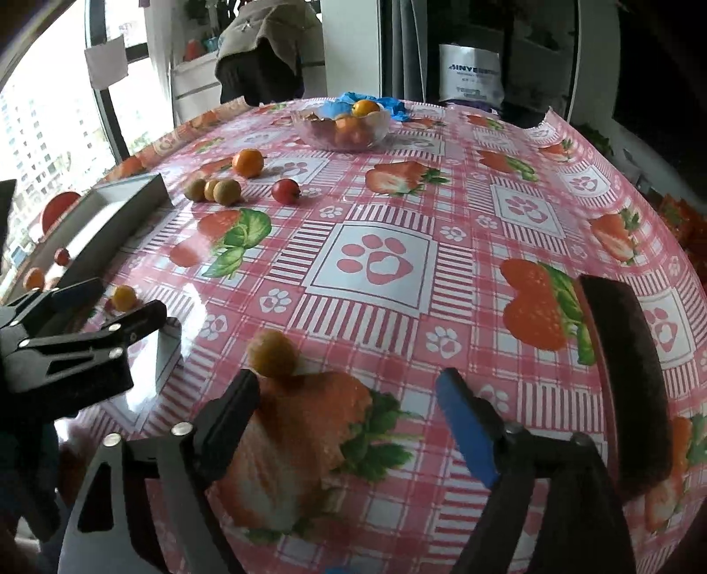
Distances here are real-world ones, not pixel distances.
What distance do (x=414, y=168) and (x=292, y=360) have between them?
234mm

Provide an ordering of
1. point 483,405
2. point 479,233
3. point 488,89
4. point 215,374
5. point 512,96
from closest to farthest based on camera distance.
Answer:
1. point 483,405
2. point 215,374
3. point 479,233
4. point 488,89
5. point 512,96

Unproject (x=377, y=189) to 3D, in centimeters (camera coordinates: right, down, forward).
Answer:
(2.7, -10.0, 22.6)

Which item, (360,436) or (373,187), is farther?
(373,187)

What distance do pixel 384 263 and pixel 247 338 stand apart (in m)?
0.092

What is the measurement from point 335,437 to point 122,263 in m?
0.248

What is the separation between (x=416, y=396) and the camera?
0.115 meters

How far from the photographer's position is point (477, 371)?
120 mm

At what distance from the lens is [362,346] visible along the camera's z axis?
0.133m

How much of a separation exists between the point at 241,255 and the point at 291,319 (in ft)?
0.234

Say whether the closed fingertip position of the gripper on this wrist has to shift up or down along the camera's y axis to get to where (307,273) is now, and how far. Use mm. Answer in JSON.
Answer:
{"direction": "up", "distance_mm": 54}

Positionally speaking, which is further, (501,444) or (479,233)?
(479,233)

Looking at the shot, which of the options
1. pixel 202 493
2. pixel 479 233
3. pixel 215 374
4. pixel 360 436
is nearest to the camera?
pixel 202 493

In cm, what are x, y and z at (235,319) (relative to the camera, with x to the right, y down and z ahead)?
(-6.4, 1.0, 14.8)

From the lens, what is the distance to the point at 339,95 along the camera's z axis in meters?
1.029

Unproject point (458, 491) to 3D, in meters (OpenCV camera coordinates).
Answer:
(0.047, 0.079, 0.087)

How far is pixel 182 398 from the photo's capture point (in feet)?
0.386

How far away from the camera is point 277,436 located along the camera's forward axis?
0.106m

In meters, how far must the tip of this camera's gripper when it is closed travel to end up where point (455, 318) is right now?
0.066

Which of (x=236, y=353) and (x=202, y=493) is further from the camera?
(x=236, y=353)

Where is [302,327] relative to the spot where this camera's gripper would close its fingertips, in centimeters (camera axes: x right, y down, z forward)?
(-2.5, -2.3, 1.3)

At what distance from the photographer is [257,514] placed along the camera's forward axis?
0.083 m

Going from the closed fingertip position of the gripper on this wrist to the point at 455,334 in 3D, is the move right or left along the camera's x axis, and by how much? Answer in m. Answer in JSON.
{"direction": "right", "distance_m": 0.056}

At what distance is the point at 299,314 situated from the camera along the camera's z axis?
0.147 m

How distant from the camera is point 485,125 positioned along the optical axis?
15.84 inches

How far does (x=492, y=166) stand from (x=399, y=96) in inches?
41.20

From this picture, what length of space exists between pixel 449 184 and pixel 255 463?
26.8 cm
